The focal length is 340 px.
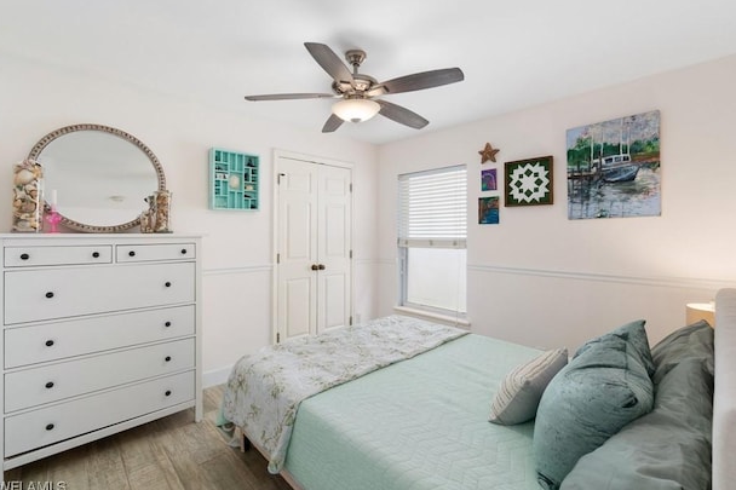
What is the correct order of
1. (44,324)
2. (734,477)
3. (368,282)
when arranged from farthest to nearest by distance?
(368,282) → (44,324) → (734,477)

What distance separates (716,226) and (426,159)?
2.48m

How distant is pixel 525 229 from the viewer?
10.3ft

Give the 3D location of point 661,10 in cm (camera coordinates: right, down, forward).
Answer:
(151, -121, 176)

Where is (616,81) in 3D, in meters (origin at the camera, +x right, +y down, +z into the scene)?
(1.87, -1.23, 2.57)

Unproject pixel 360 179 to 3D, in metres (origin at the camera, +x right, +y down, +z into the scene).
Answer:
(-0.10, -0.82, 4.30)

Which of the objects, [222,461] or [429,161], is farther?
[429,161]

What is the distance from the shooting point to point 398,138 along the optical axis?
4139mm

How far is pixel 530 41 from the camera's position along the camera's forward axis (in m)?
2.05

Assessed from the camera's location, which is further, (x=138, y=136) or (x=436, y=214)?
(x=436, y=214)

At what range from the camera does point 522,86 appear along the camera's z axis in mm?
2673

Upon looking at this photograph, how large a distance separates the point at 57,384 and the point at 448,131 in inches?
148

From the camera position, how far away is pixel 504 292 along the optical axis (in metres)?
3.29

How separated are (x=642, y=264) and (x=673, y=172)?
68cm

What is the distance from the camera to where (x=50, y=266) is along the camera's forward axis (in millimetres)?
1968

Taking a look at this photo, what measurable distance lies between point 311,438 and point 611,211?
105 inches

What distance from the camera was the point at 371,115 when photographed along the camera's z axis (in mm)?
2205

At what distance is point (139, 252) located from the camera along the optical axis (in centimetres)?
227

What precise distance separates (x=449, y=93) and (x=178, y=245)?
239 cm

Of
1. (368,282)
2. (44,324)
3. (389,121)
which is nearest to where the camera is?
(44,324)

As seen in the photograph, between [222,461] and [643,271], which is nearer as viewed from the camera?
[222,461]

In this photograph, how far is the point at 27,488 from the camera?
1862 mm

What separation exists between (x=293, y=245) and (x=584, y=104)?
2943mm
